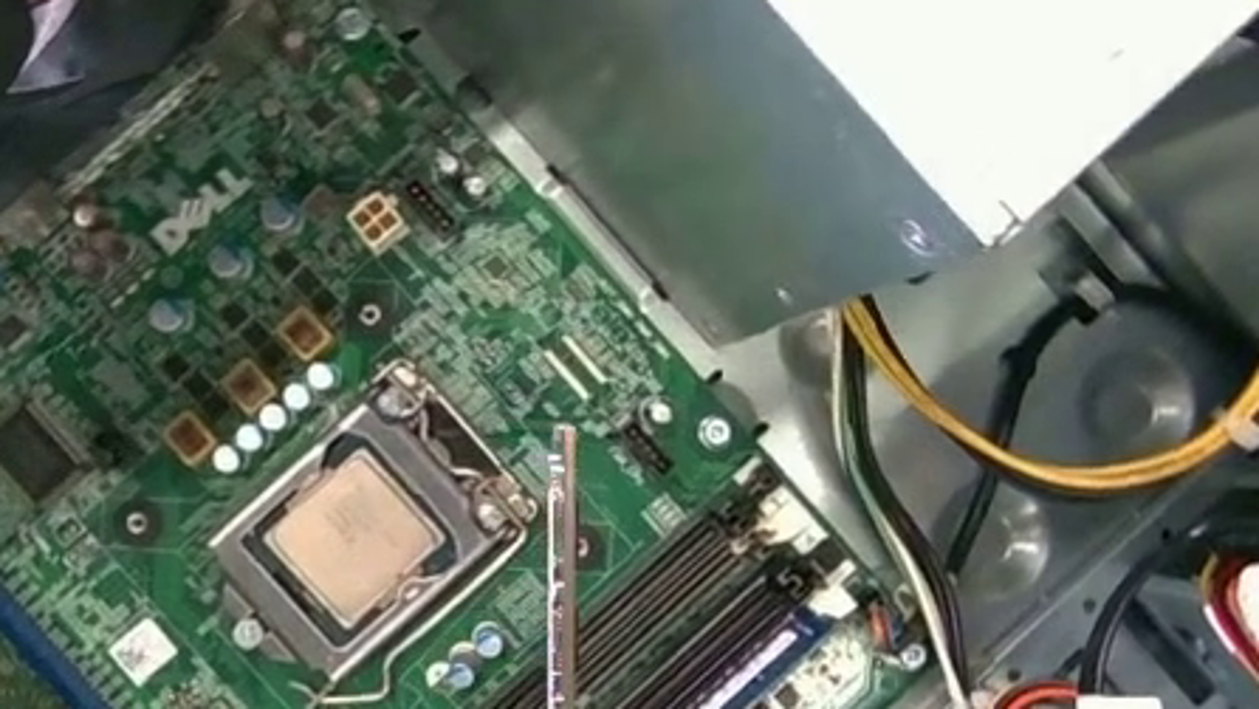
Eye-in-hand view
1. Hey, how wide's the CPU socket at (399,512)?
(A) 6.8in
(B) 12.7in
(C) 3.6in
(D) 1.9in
(D) 1.9in
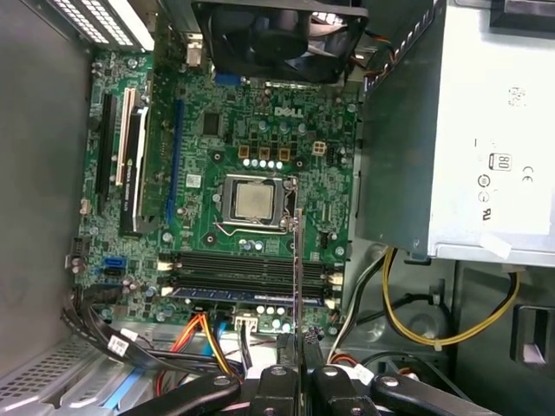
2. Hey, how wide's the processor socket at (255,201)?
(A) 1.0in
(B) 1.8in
(B) 1.8in
